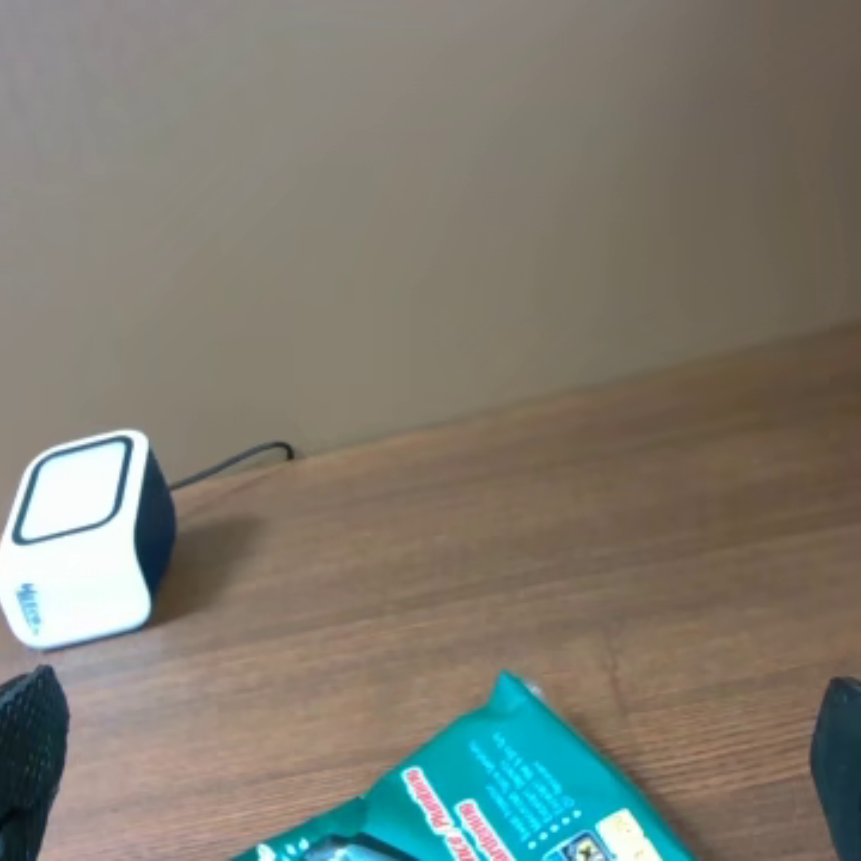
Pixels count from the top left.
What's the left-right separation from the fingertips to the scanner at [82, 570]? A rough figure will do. 21 centimeters to the left.
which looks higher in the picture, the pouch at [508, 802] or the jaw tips The jaw tips are higher in the picture.
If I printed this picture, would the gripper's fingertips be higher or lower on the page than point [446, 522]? The gripper's fingertips are lower in the picture.
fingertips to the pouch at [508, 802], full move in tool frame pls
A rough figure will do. You'd move 2 centimeters to the right, 16 centimeters down and 12 centimeters forward.
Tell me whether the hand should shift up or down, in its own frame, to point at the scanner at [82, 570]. Go down.
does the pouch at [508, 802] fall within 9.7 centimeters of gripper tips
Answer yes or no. No.
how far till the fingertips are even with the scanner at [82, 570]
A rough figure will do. 30 centimeters or so.
